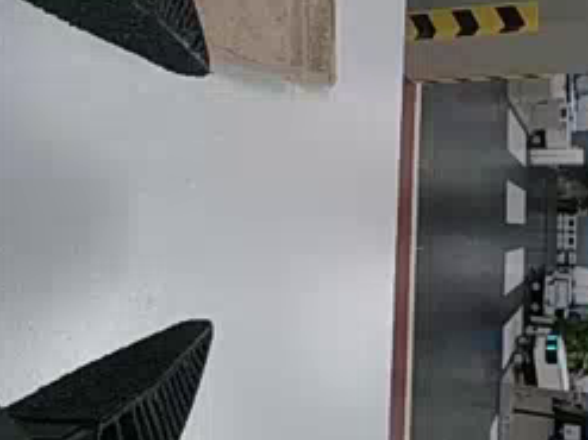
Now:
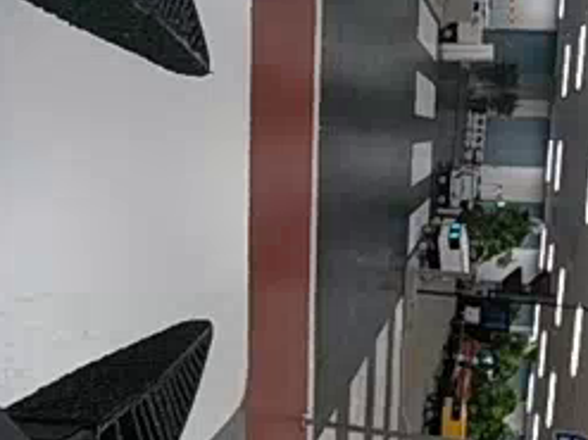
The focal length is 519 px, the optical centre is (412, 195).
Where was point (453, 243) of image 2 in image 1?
[550, 357]
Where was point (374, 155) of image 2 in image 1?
[468, 268]
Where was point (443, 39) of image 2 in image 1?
[532, 145]
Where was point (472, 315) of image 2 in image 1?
[571, 434]
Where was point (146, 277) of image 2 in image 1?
out of view
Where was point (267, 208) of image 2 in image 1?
hidden
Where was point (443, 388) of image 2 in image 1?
out of view
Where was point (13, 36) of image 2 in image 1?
[213, 371]
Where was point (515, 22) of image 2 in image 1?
out of view
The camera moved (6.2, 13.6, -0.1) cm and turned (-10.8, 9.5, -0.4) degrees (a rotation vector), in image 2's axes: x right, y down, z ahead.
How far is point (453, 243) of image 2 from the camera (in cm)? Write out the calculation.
Match in image 1: (550, 357)
Lens distortion: small
Without the rotation = (550, 357) rotated by (10.8, -9.5, 0.4) degrees = (457, 252)
Disparity in y = 252 - 243 = 9 px, too small to triangulate
Depth ~ 770.1 cm
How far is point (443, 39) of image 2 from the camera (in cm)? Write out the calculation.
Match in image 1: (532, 145)
Lens distortion: small
Without the rotation = (532, 145) rotated by (10.8, -9.5, 0.4) degrees = (447, 46)
Disparity in y = 46 - 39 = 7 px, too small to triangulate
Depth ~ 935.4 cm
